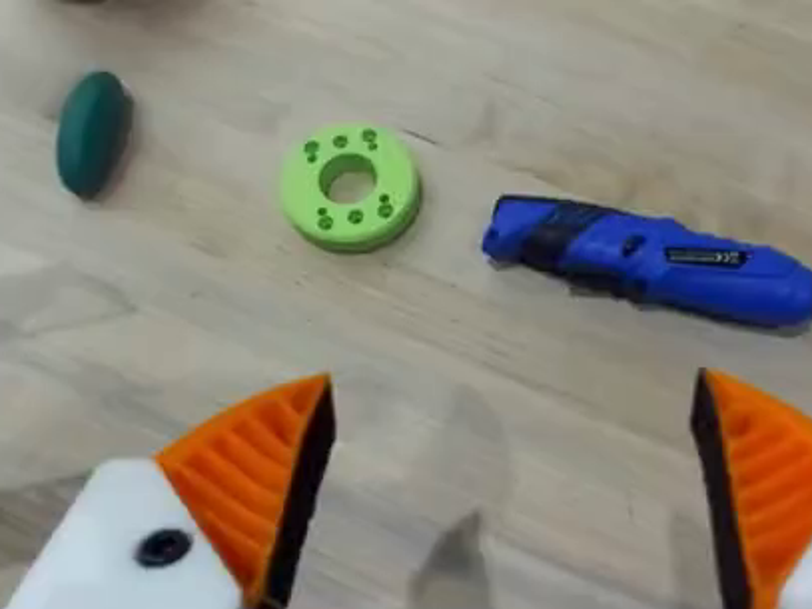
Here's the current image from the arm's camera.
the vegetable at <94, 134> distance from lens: 48 centimeters.
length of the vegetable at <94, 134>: 9 centimeters.
